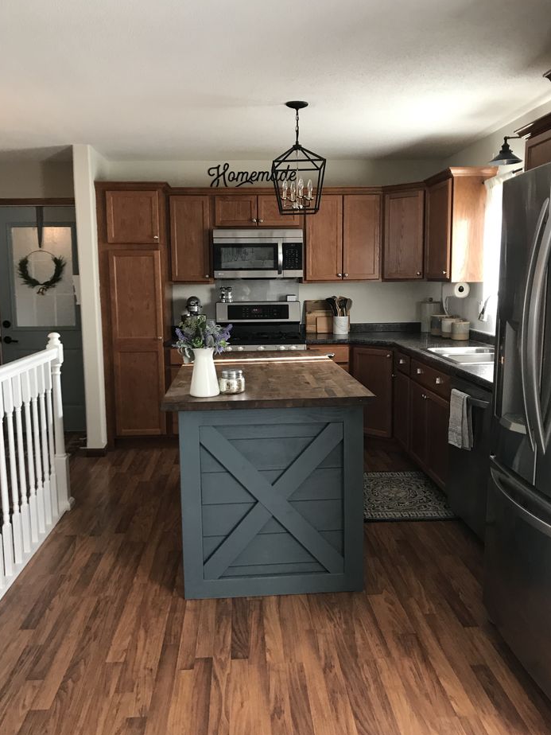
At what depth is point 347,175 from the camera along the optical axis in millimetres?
5977

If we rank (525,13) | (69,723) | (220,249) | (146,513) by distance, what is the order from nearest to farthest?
(69,723) < (525,13) < (146,513) < (220,249)

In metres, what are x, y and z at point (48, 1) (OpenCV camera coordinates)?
(-0.87, -1.41, 2.49)

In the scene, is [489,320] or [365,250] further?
[365,250]

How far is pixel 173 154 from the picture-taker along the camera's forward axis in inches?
217

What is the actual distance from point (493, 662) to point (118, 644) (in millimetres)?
1432

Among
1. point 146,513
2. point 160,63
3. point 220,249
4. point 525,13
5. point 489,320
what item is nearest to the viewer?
point 525,13

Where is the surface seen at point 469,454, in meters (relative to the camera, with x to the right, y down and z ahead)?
(1.05, 0.47, 3.50)

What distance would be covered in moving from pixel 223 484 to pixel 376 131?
3.11 metres

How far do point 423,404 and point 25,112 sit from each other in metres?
3.22

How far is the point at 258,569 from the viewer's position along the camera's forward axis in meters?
2.91

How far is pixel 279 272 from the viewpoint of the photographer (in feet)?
18.7

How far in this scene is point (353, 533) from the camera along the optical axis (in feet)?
9.46

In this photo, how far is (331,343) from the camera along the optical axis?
5.52 m

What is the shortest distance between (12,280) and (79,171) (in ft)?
4.61

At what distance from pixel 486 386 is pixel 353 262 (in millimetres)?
2806

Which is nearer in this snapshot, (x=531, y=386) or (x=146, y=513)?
(x=531, y=386)

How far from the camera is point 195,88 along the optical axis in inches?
141

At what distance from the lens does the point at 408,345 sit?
491 cm

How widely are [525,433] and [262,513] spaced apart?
1.20m

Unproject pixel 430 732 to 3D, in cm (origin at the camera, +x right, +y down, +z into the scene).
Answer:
(48, 114, 200)

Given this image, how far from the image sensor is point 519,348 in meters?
2.24

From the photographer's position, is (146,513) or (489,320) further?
(489,320)
